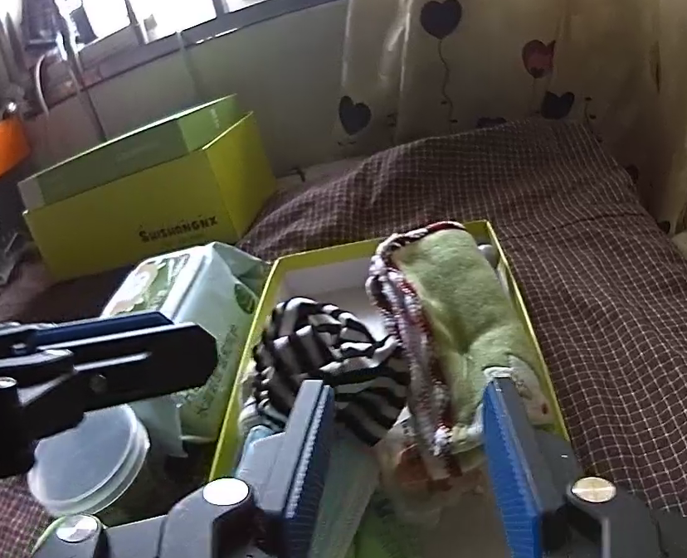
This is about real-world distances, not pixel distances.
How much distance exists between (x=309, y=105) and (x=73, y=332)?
0.533 metres

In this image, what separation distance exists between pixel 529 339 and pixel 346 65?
1.580 feet

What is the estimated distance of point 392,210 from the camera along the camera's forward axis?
43.3 cm

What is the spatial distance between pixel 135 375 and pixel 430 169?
14.10 inches

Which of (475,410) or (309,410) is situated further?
(475,410)

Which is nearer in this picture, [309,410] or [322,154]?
[309,410]

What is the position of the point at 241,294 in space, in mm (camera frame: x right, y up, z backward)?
(-71, -11, -350)

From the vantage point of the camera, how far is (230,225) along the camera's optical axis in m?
0.486

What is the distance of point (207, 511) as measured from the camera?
75 millimetres

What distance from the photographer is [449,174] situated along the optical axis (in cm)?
44.1

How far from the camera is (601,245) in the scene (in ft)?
1.087

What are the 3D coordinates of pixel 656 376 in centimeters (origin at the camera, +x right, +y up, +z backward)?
(15.9, -5.2, -22.3)

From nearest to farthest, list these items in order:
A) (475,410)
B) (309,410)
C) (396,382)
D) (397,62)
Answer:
(309,410) → (475,410) → (396,382) → (397,62)

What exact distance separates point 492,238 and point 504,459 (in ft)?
0.807

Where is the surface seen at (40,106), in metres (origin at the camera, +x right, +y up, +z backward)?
(-0.515, 0.277, -0.708)

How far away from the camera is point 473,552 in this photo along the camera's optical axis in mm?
185

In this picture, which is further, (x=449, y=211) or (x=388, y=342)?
(x=449, y=211)

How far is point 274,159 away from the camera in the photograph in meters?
0.676

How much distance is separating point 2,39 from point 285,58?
0.551 m

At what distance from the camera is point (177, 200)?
0.477 m

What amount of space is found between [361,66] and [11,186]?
0.642 meters

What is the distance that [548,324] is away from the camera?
11.09 inches

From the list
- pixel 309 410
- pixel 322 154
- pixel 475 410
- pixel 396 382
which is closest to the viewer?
pixel 309 410
